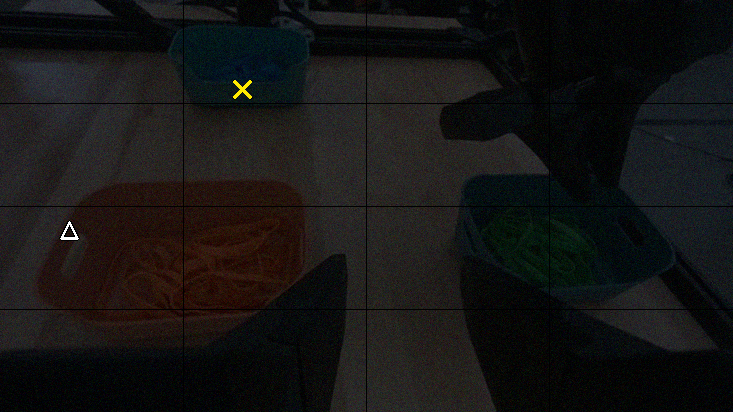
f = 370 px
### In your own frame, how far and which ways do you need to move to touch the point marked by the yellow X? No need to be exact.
left 6 in, up 1 in and forward 14 in

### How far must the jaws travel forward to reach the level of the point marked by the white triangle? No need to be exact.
5 in

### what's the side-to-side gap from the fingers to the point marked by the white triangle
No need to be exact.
left 8 in

